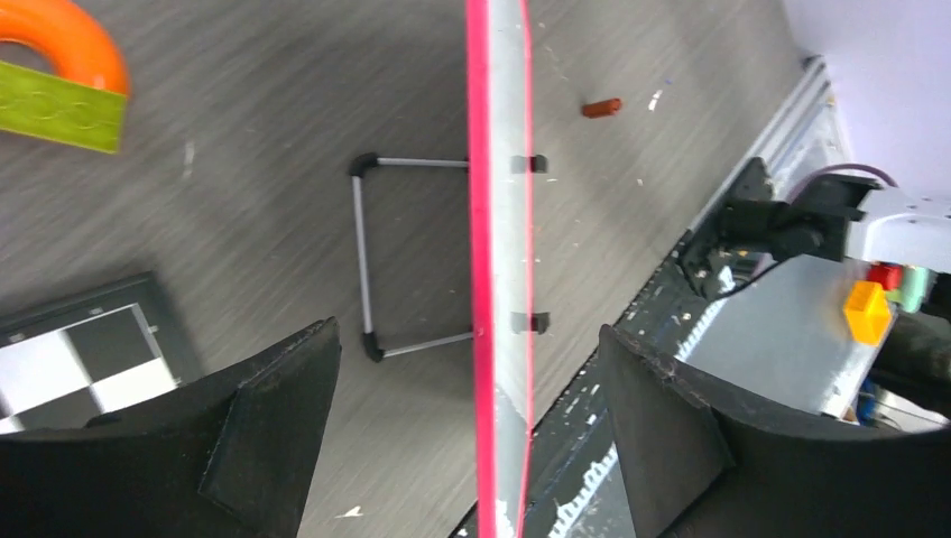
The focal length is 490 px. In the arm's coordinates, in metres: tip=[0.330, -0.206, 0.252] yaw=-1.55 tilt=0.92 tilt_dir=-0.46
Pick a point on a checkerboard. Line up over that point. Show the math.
Checkerboard: at (88, 364)
Spot straight below the gripper: (301, 272)
Gap right in the image ≈ -0.123 m
Gap up in the image ≈ -0.045 m
Image right, in the arm's axes = (cos(yaw), sin(yaw)) = (cos(-1.55), sin(-1.55)) = (0.021, -1.000)
Image up, in the arm's axes = (-sin(yaw), cos(yaw)) = (1.000, 0.021)
Move = gap right × image right + gap up × image up = -0.123 × (0.021, -1.000) + (-0.045) × (1.000, 0.021) = (-0.048, 0.122) m
New position = tip + move = (0.330, -0.206) + (-0.048, 0.122) = (0.282, -0.084) m
Distance to move = √((-0.048)² + 0.122²) = 0.131 m
Lined up before moving (within 0.02 m)? 0.131 ≥ 0.02, so no
